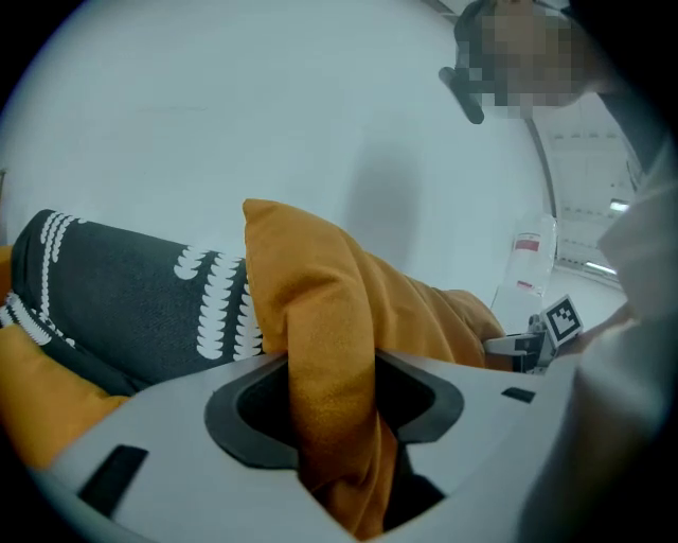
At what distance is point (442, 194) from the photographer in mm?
403

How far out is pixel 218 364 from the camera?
22.1cm

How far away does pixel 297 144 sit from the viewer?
26.9 centimetres

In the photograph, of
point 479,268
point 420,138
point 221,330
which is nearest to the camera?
point 221,330

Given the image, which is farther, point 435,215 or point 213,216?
point 435,215

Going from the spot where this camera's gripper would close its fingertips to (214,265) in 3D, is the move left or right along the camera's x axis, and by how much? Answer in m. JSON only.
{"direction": "left", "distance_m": 0.213}

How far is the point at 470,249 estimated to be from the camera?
0.503m

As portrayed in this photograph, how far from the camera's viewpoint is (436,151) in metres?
0.365

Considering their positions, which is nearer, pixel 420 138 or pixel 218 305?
pixel 218 305

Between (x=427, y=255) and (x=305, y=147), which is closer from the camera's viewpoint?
(x=305, y=147)

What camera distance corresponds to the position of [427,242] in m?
0.421

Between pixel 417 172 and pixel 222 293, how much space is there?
53.0 centimetres

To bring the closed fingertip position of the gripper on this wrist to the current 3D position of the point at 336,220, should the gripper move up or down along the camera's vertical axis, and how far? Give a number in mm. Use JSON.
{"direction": "up", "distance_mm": 167}

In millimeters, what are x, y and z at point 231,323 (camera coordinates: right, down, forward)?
(-170, 84, 233)

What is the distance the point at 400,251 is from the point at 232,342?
0.421 meters

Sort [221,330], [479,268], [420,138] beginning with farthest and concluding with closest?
[479,268]
[420,138]
[221,330]

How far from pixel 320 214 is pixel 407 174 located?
0.260 m

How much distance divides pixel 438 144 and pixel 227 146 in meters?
0.566

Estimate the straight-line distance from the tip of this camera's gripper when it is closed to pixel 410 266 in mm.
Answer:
378

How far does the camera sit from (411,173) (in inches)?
14.06

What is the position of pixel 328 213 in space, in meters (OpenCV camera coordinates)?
(-0.010, -0.125, 0.322)

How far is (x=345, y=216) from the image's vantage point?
0.334m

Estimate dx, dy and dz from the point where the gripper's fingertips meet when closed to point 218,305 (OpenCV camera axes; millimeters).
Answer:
(-197, 0, 118)

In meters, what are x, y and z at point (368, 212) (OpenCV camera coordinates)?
(0.078, -0.139, 0.347)

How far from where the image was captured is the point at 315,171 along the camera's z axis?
0.961 feet

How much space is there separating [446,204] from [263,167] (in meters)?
0.512

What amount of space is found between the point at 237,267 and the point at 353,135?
0.372m
